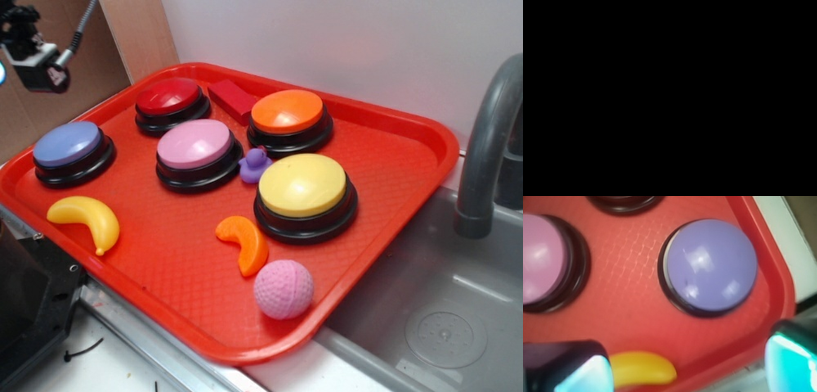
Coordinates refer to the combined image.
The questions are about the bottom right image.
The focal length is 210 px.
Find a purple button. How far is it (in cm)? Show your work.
Position in the image: (710, 266)
Edge pixels: (664, 277), (756, 257)
Apparent span = √((756 - 664)² + (277 - 257)²) = 94 px
True span ≈ 7.4 cm
Distance from the camera = focal length · true span / apparent span = 210 · 7.4 / 94 = 16.5 cm
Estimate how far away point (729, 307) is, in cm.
15.9
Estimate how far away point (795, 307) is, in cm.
20.3
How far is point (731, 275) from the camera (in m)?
0.16
